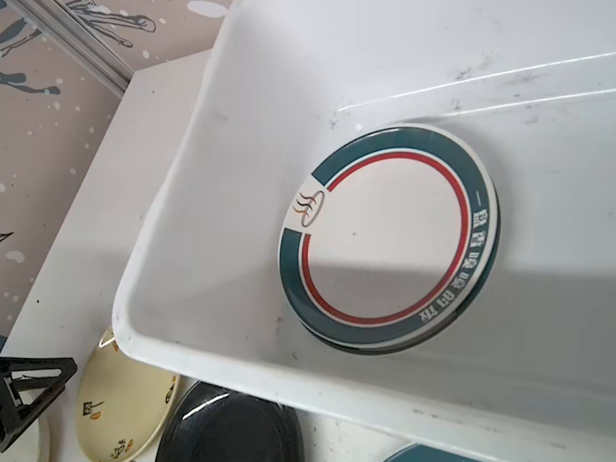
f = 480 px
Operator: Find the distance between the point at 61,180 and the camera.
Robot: roughly 80.2 centimetres
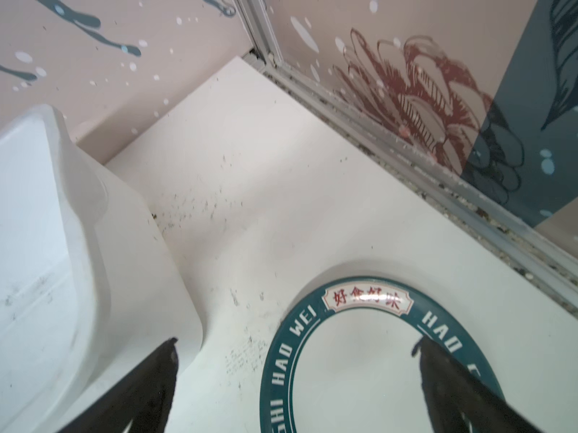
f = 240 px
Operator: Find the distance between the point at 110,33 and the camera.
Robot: roughly 37.4 centimetres
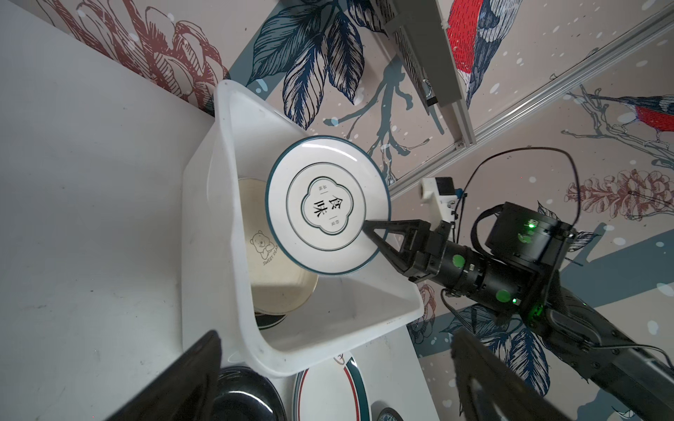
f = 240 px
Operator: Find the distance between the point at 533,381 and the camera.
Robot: roughly 56.5 centimetres
